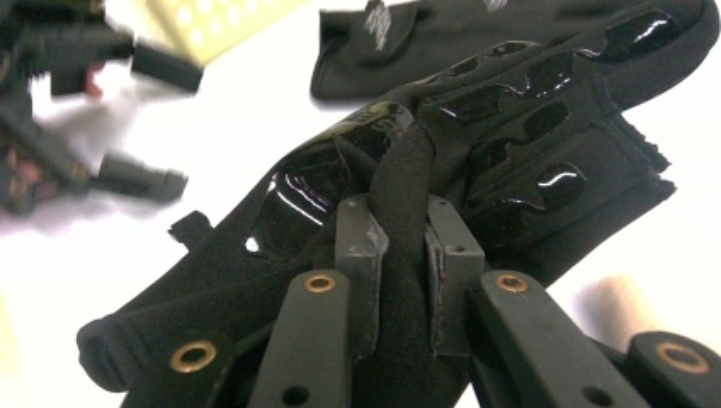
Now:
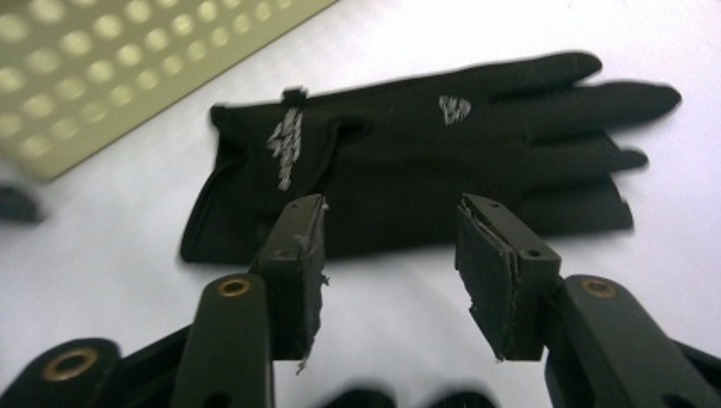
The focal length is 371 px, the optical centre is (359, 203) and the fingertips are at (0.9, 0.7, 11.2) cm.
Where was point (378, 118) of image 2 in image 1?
[442, 5]
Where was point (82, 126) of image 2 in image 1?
[225, 26]
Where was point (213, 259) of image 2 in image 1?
[333, 96]
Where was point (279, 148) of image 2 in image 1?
[373, 28]
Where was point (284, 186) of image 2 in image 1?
[380, 46]
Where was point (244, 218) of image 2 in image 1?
[350, 68]
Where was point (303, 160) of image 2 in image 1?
[393, 28]
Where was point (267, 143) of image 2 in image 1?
[364, 26]
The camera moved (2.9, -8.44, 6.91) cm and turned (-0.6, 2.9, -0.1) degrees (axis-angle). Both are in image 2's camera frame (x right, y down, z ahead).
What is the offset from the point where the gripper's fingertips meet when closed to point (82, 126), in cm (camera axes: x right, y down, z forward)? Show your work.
Same point in image 1: (225, 26)
Lens distortion: small
Without the rotation = (225, 26) rotated by (0.6, -2.9, 0.1) degrees = (203, 17)
Disparity in x = 203 − 82 = 121 px
Pixels from centre = 203 − 359 = -156 px
Depth = (focal length × move right − pixels from centre × move ahead) ÷ disparity = (371 × 2.9 − (-156) × 6.91) ÷ 121 = (1075.9 − (-1077.96)) ÷ 121 = 2153.86 ÷ 121 = 17.8 cm
Right of the camera ≈ -13.4 cm
Down from the camera ≈ -3.8 cm
From the fingertips = (right, down, depth) − fingertips = (-13.4, -3.8, 17.8) − (0.9, 0.7, 11.2) = (-14.3, -4.5, 6.6) cm
If I closed now, would that point be between the fingertips? no
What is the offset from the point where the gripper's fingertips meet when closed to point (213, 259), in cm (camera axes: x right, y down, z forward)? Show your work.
Same point in image 1: (333, 96)
Lens distortion: small
Without the rotation = (333, 96) rotated by (0.6, -2.9, 0.1) degrees = (314, 91)
Disparity in y = 91 − 259 = -168 px
Pixels from centre = 91 − 203 = -112 px
Depth = (focal length × move down − pixels from centre × move ahead) ÷ disparity = (371 × (-8.44) − (-112) × 6.91) ÷ (-168) = (-3131.24 − (-773.92)) ÷ (-168) = -2357.32 ÷ (-168) = 14.0 cm
Right of the camera = (x − centre x) × depth ÷ focal length = (213 − 359) × 14.0 ÷ 371 = -5.5 cm
Down from the camera = (y − centre y) × depth ÷ focal length = (259 − 203) × 14.0 ÷ 371 = 2.1 cm
From the fingertips = (right, down, depth) − fingertips = (-5.5, 2.1, 14.0) − (0.9, 0.7, 11.2) = (-6.4, 1.4, 2.8) cm
If I closed now, would that point be between the fingertips? no
